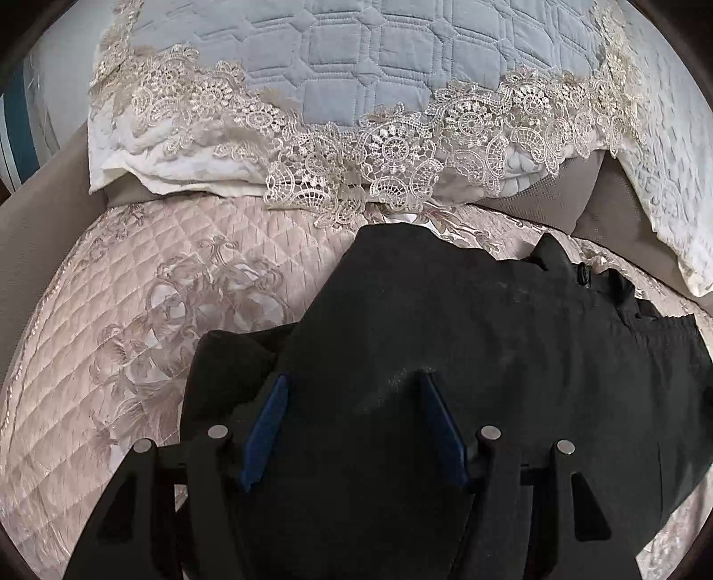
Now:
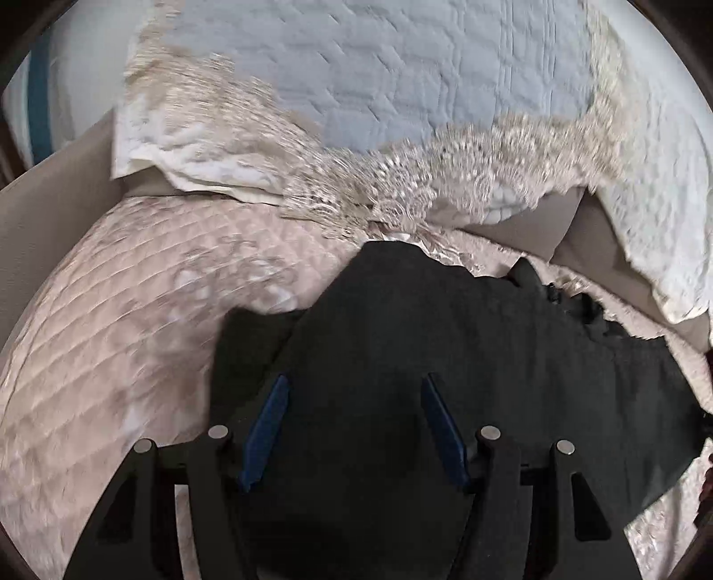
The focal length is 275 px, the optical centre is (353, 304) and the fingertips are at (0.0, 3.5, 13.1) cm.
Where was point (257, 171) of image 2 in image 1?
[233, 161]
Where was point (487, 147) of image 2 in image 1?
[497, 108]
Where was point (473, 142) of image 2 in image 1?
[479, 103]
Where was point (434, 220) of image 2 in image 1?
[442, 196]
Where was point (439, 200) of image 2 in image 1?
[446, 172]
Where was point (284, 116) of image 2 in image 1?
[256, 96]
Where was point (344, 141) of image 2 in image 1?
[327, 114]
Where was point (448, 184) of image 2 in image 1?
[456, 153]
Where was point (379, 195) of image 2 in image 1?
[374, 172]
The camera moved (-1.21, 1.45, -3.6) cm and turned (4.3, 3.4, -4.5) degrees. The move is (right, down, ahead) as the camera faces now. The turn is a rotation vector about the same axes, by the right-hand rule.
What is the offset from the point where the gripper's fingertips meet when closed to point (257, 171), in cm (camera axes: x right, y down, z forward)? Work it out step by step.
Same point in image 1: (233, 161)
Lens distortion: too large to triangulate
Depth ≈ 25.0 cm
Right of the camera ≈ -10.0 cm
Down from the camera ≈ -13.9 cm
From the fingertips = (right, down, depth) - fingertips = (-10.0, -13.9, 25.0) - (0.0, 3.5, 13.1) = (-10.0, -17.4, 11.9) cm
Between the fingers? no
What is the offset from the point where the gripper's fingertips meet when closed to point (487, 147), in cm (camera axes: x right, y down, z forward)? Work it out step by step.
Same point in image 1: (497, 108)
Lens distortion: too large to triangulate
Depth ≈ 22.1 cm
Right of the camera ≈ 13.6 cm
Down from the camera ≈ -15.9 cm
From the fingertips = (right, down, depth) - fingertips = (13.6, -15.9, 22.1) - (0.0, 3.5, 13.1) = (13.6, -19.4, 9.0) cm
Between the fingers? no
